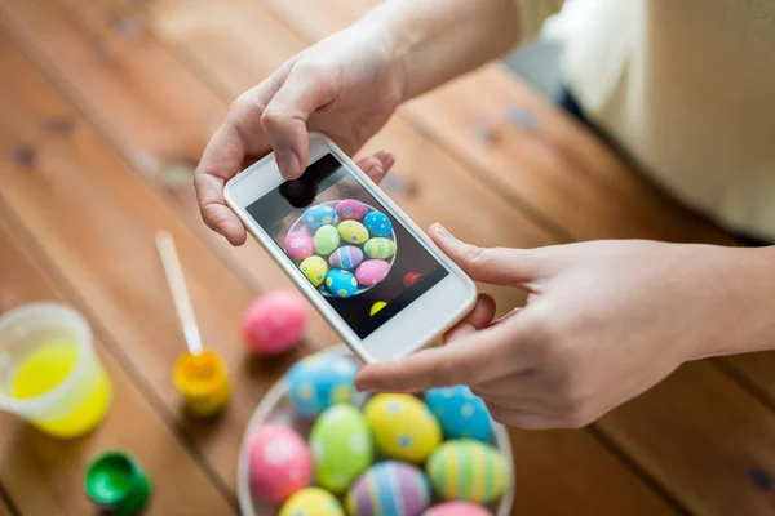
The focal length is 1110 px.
1. How far apart, point to point, are the pink egg located at (278, 462) and the white smartphone located at (351, 252)? Report lengths in millimetres.
171
2. Length of the straight line joining the green striped egg located at (468, 471) and the decorated easter egg located at (340, 446)? Report lengths in millimetres.
80
3. Need depth of the decorated easter egg located at (340, 446) from the camera. Report lengths in millimetres.
683
4. The green striped egg located at (468, 471) — depth? Report lengths in millimetres.
673
5. What's the depth of the pink egg located at (278, 462) in this frame? Report lengths in millimetres.
684
6. Which is farther away in this picture, the spot at pixel (101, 263) or the spot at pixel (284, 204)?
spot at pixel (101, 263)
7. Where along the depth axis is the white smartphone, counting from the camera? Report lengths in millimetres.
583
